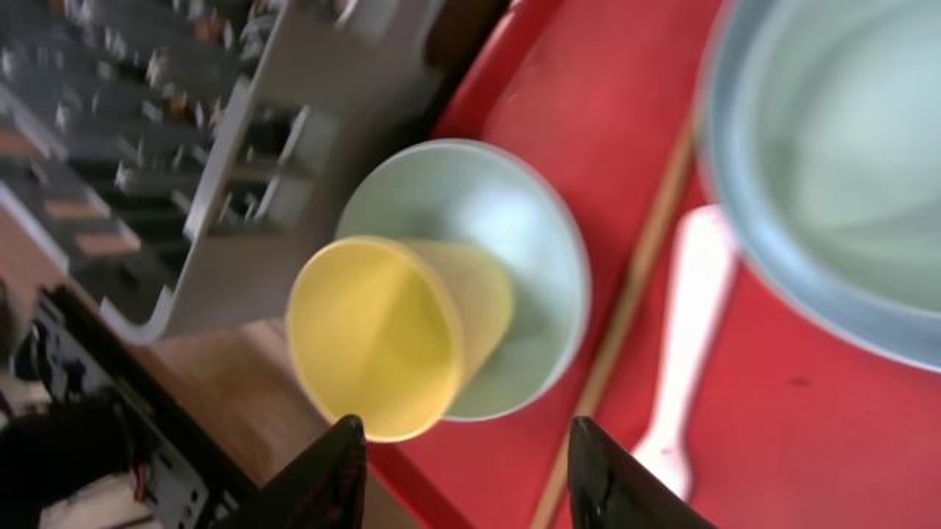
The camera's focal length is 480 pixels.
From the end effector fingertips to the thin wooden chopstick it is 153 mm.
